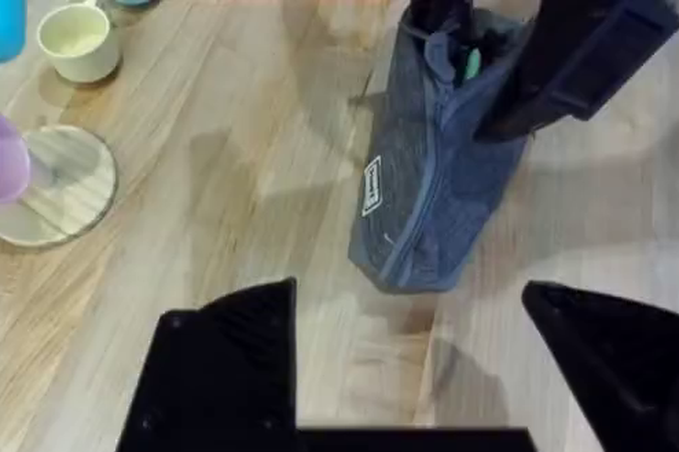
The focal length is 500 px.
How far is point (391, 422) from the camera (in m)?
0.31
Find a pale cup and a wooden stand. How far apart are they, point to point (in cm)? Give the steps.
Pale cup: at (80, 40), depth ≈ 40.7 cm
Wooden stand: at (73, 199), depth ≈ 36.3 cm
Gap in the image plane ≈ 13.5 cm
Depth gap = 40.7 − 36.3 = 4.4 cm
Distance = √(gap in the image plane² + depth gap²) = √(13.5² + 4.4²) = 14.2 cm
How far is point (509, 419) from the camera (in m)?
0.31
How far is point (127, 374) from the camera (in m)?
0.32
